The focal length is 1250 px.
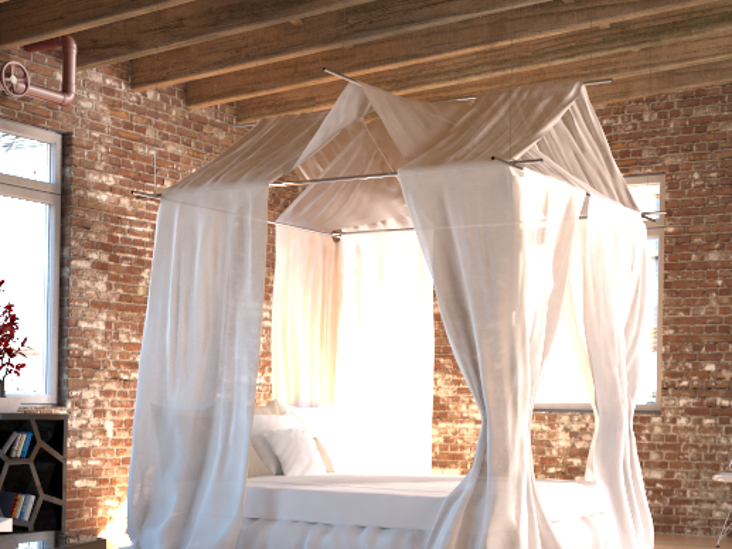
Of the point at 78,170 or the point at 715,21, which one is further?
the point at 78,170

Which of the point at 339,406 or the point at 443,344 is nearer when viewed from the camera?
the point at 339,406

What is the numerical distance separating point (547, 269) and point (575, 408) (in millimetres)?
3534

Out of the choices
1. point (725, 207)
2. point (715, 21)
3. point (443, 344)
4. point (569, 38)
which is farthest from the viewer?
point (443, 344)

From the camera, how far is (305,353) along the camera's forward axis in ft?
27.3

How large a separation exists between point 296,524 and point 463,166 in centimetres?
205

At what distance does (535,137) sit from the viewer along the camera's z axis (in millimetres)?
6295

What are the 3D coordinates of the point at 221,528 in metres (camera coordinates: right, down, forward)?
(-0.76, 1.35, 6.57)

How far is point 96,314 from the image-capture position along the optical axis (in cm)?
854

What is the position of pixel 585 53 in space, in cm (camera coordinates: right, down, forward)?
(145, -146, 838)

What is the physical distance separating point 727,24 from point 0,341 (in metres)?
4.86

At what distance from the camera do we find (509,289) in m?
5.99

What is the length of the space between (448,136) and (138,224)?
10.1 feet

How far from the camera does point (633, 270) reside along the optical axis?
24.1 feet

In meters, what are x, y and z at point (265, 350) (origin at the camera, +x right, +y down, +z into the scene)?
(-0.81, 0.61, 10.09)

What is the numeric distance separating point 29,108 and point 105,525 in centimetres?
280

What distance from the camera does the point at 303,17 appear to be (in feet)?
24.7

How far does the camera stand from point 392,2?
7.83m

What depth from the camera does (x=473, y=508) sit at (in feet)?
19.4

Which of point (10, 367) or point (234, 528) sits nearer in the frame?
point (234, 528)

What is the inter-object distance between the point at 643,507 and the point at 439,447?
9.93 ft

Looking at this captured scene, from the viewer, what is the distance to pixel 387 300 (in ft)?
27.8

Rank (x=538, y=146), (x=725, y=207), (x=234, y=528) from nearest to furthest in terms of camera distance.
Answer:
(x=234, y=528)
(x=538, y=146)
(x=725, y=207)
